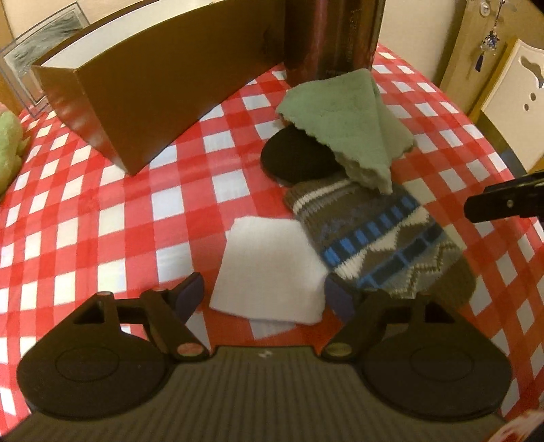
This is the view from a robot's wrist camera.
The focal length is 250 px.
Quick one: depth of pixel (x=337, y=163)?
Close to 19.4 cm.
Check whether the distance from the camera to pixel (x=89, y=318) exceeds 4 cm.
yes
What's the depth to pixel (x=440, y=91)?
It's 30.0 cm away.
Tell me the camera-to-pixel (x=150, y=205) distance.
I'd estimate 20.0 cm.
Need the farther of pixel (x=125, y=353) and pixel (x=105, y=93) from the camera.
It's pixel (x=105, y=93).
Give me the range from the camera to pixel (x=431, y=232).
About 15.3 cm.
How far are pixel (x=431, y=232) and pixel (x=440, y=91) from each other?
Approximately 30.6 cm.
